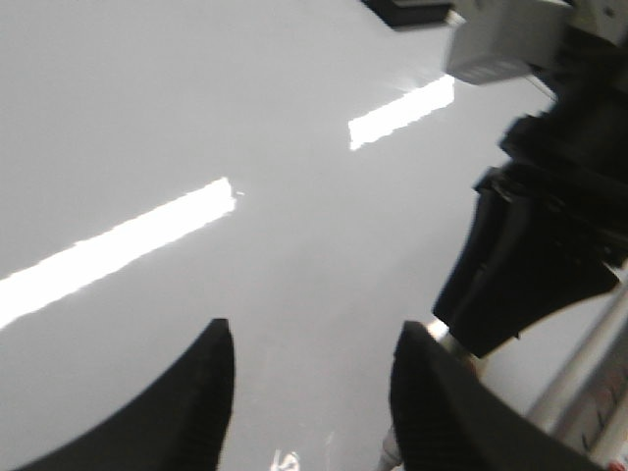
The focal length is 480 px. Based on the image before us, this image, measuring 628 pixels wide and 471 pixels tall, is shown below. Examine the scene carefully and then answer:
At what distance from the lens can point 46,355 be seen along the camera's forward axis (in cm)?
25.4

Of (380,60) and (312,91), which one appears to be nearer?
(312,91)

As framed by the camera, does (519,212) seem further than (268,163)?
No

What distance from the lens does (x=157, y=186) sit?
342 mm

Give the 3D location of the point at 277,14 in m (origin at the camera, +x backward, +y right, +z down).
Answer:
(-0.535, -0.041, -0.222)

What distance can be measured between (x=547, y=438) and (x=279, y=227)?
0.958ft

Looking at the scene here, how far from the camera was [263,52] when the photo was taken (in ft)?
1.598

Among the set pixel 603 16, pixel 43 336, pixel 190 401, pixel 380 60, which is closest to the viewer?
pixel 190 401

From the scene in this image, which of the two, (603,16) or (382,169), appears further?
(382,169)

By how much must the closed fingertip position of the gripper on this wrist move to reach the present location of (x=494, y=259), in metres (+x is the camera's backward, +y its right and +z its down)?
(-0.105, 0.082, -0.013)

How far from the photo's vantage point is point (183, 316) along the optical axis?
0.290 metres

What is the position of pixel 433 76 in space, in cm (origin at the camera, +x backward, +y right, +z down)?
(-55.9, 13.7, -16.1)

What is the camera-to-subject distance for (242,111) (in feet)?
1.390

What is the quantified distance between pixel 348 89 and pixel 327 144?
0.092 meters

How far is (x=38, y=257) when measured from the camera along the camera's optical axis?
28.2 cm

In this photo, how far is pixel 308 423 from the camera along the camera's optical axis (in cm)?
28.2

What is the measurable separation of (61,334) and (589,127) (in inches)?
10.86

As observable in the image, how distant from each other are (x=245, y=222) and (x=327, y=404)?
0.135m

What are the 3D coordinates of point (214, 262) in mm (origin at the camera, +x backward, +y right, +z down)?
(-319, -66, 31)

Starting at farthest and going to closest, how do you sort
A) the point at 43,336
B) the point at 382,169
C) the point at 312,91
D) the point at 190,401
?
the point at 312,91, the point at 382,169, the point at 43,336, the point at 190,401

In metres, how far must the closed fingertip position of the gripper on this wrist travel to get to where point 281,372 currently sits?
0.188

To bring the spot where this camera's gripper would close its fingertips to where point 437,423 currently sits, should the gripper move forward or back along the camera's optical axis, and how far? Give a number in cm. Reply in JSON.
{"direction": "back", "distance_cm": 4.3}

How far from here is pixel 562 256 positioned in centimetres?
20.8

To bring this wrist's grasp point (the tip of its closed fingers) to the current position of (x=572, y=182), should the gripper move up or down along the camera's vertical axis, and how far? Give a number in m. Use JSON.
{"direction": "up", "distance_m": 0.047}

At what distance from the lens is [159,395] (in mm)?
78

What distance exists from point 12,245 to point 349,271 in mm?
215

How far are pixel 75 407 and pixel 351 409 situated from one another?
153 millimetres
